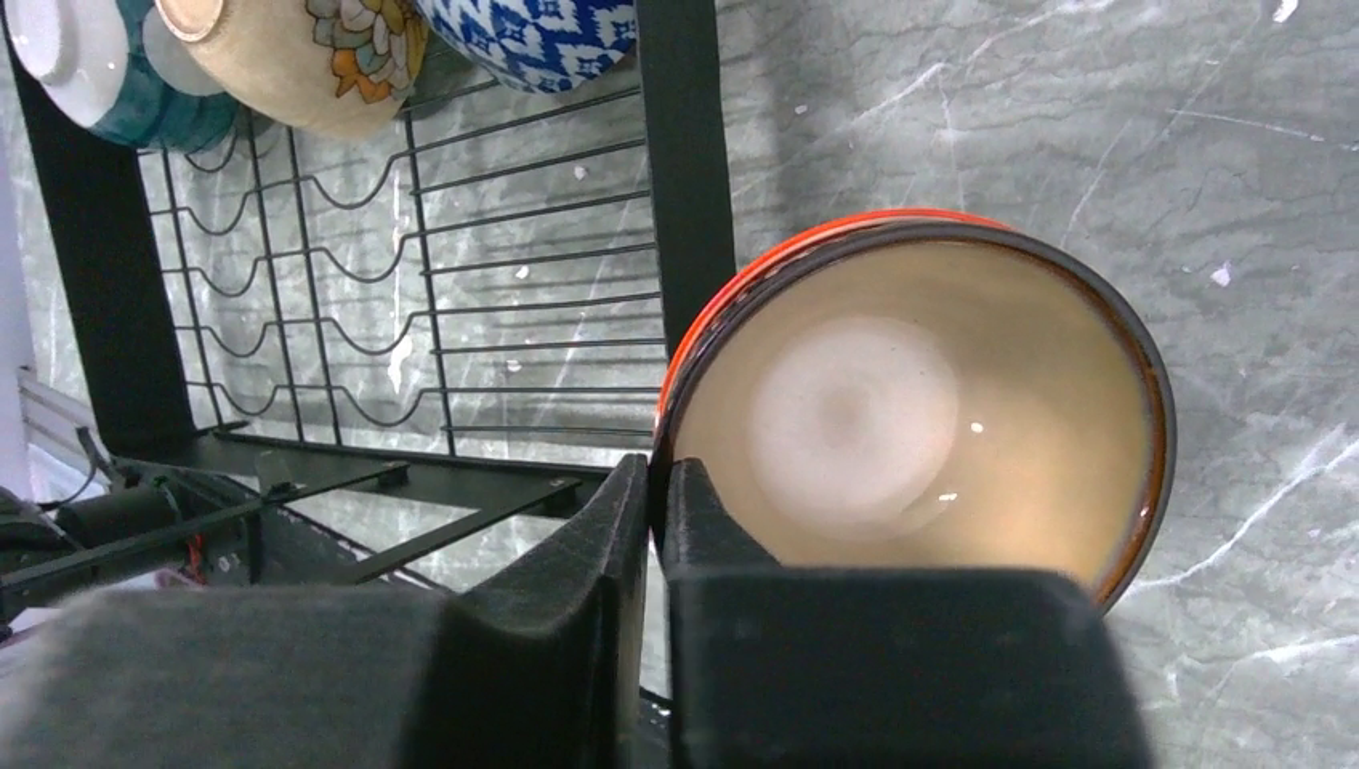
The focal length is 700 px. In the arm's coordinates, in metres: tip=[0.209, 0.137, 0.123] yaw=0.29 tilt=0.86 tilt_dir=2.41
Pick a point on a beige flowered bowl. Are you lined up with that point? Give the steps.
Beige flowered bowl: pixel (313, 60)
Where the gripper would land if lowered straight down: (720, 444)
Offset right in the picture ≈ -0.191 m
Offset up in the picture ≈ 0.122 m
Picture right, in the arm's axes = (cos(yaw), sin(yaw)) = (cos(0.29), sin(0.29)) = (0.958, 0.286)
Picture up, in the arm's axes = (-sin(yaw), cos(yaw)) = (-0.286, 0.958)
Move = offset right × picture right + offset up × picture up = -0.191 × (0.958, 0.286) + 0.122 × (-0.286, 0.958) = (-0.218, 0.062) m
New position = tip + move = (0.209, 0.137) + (-0.218, 0.062) = (-0.009, 0.199) m
Distance to move = √((-0.218)² + 0.062²) = 0.227 m
Lined up (within 0.02 m)? 0.227 ≥ 0.02, so no
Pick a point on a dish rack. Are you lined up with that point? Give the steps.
Dish rack: pixel (116, 260)
Where the gripper would land if lowered straight down: (720, 444)
Offset right in the picture ≈ -0.434 m
Offset up in the picture ≈ 0.048 m
Picture right, in the arm's axes = (cos(yaw), sin(yaw)) = (cos(0.29), sin(0.29)) = (0.958, 0.286)
Picture up, in the arm's axes = (-sin(yaw), cos(yaw)) = (-0.286, 0.958)
Move = offset right × picture right + offset up × picture up = -0.434 × (0.958, 0.286) + 0.048 × (-0.286, 0.958) = (-0.429, -0.078) m
New position = tip + move = (0.209, 0.137) + (-0.429, -0.078) = (-0.220, 0.059) m
Distance to move = √((-0.429)² + (-0.078)²) = 0.436 m
Lined up (within 0.02 m)? 0.436 ≥ 0.02, so no
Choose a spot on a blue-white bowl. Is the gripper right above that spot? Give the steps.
Blue-white bowl: pixel (116, 71)
Where the gripper would land if lowered straight down: (720, 444)
Offset right in the picture ≈ -0.327 m
Offset up in the picture ≈ 0.134 m
Picture right, in the arm's axes = (cos(yaw), sin(yaw)) = (cos(0.29), sin(0.29)) = (0.958, 0.286)
Picture up, in the arm's axes = (-sin(yaw), cos(yaw)) = (-0.286, 0.958)
Move = offset right × picture right + offset up × picture up = -0.327 × (0.958, 0.286) + 0.134 × (-0.286, 0.958) = (-0.352, 0.035) m
New position = tip + move = (0.209, 0.137) + (-0.352, 0.035) = (-0.143, 0.172) m
Distance to move = √((-0.352)² + 0.035²) = 0.354 m
Lined up (within 0.02 m)? 0.354 ≥ 0.02, so no
